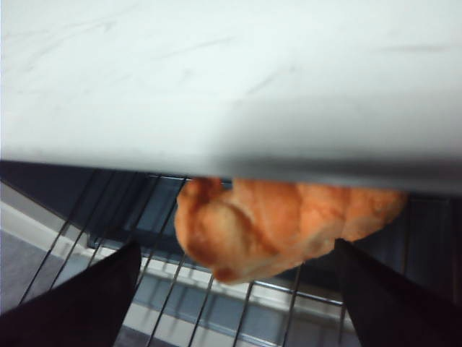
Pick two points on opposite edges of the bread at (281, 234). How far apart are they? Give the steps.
True size ≈ 8.4 cm
Opposite edges: (174, 228), (359, 239)
Size in pixels = √((359 - 174)² + (239 - 228)²) = 185 px
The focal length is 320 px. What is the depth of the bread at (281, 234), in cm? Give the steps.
Distance = focal length · true size / size in pixels = 320 · 8.4 / 185 = 14.5 cm
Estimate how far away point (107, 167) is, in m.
0.074
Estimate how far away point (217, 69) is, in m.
0.066
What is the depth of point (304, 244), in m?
0.141
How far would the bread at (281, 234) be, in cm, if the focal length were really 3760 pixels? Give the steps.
Distance = focal length · true size / size in pixels = 3760 · 8.4 / 185 = 170.7 cm
